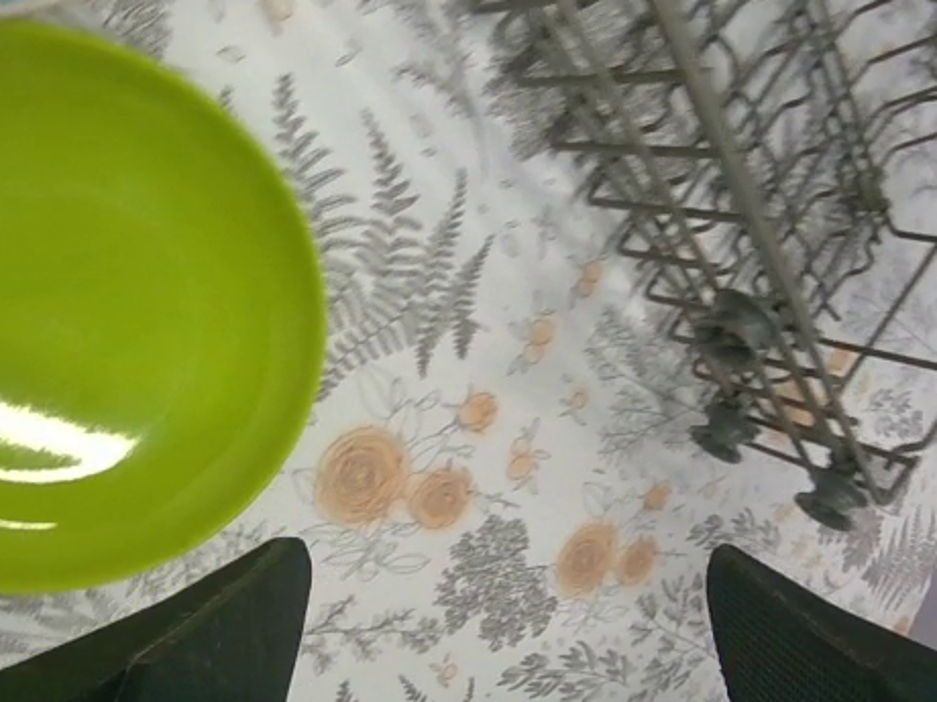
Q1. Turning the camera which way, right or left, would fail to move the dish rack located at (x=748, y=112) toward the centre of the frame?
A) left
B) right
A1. A) left

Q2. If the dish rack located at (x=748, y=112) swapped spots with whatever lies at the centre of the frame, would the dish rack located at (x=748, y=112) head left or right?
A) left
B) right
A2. A) left

